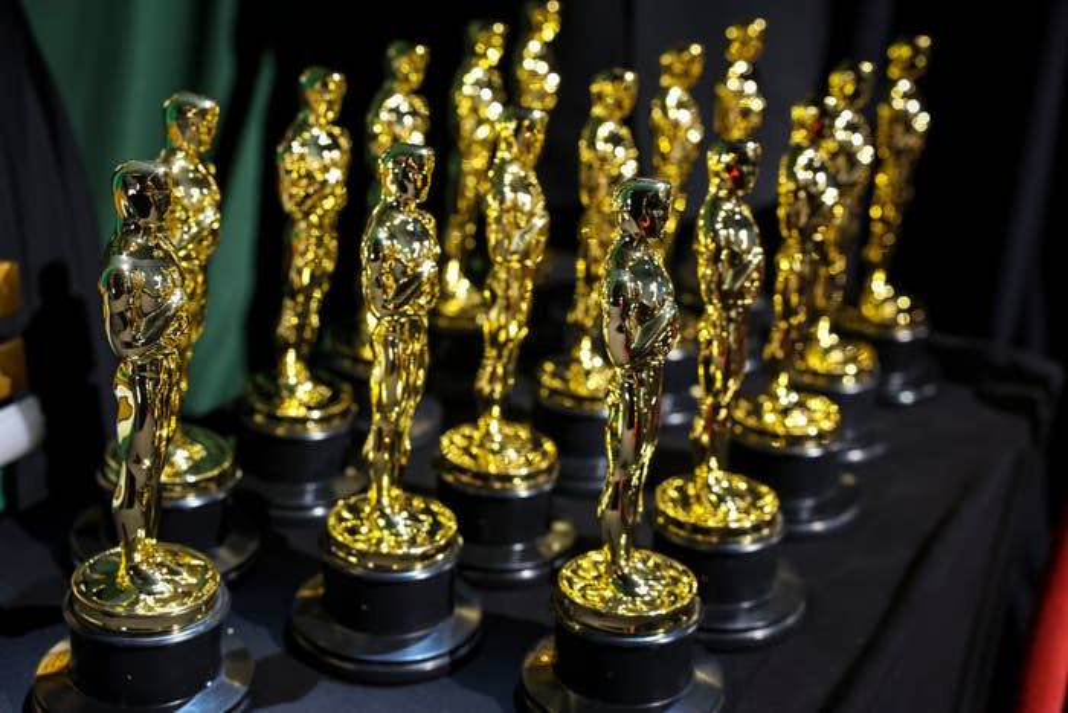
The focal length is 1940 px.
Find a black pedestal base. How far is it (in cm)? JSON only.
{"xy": [385, 625], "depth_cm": 128.7}
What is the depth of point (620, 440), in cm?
122.3
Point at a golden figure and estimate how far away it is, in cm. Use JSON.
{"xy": [145, 419], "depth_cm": 117.7}
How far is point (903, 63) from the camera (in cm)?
174.2
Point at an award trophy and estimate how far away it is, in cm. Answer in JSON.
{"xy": [391, 524], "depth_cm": 128.5}
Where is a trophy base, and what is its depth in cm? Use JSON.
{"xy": [183, 530], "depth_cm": 137.1}
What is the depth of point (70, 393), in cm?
155.5
